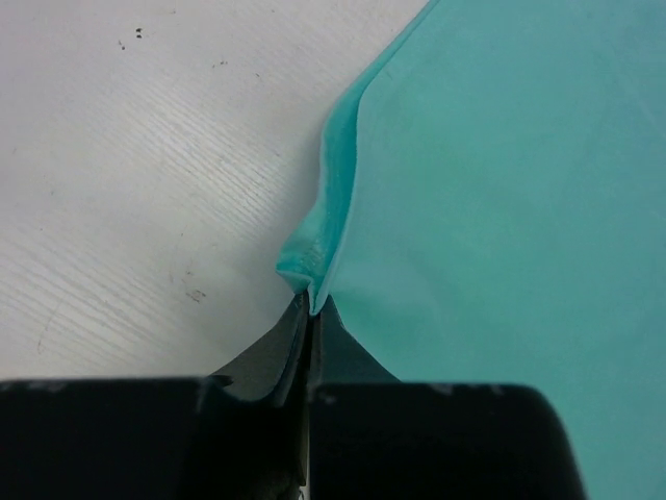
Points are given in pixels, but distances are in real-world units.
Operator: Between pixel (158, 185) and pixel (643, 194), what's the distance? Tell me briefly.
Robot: That's roughly 12.6 inches.
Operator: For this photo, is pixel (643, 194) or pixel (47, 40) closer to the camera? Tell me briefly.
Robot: Pixel (47, 40).
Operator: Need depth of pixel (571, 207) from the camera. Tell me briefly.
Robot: Roughly 10.7 inches from the viewpoint.
